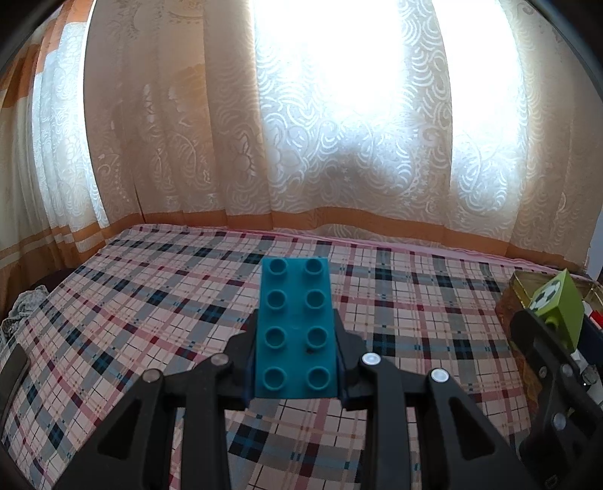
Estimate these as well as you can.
Input: Assuming grippers parked at each side edge of the image and the closer one picks things up, will the left gripper pick up the plaid cloth at x=162, y=298?
Output: Yes
Input: If the hand sits mid-frame, which side of it, right or left, has more room to spare because of the plaid cloth at x=162, y=298?
Output: Right
